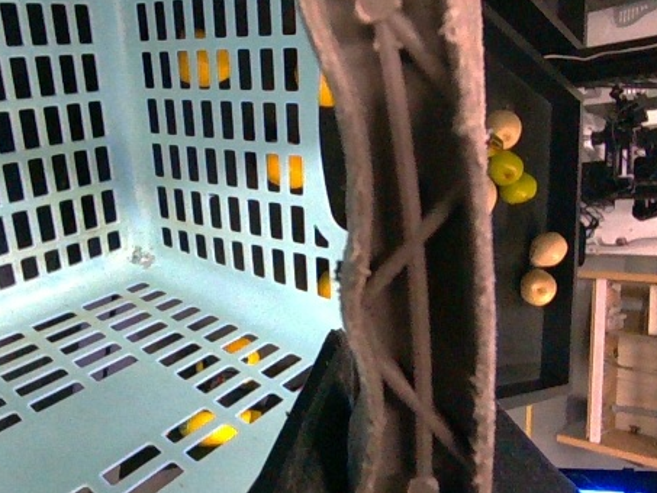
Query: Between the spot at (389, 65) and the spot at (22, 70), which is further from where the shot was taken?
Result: The spot at (22, 70)
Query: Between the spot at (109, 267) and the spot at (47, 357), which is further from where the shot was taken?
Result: The spot at (109, 267)
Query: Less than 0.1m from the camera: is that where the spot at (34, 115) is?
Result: Nope
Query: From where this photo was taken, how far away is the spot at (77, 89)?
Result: 0.318m
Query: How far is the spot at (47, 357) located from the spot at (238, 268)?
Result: 0.110m
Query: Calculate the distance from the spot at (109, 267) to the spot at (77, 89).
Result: 0.109m
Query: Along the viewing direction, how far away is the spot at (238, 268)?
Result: 0.337m
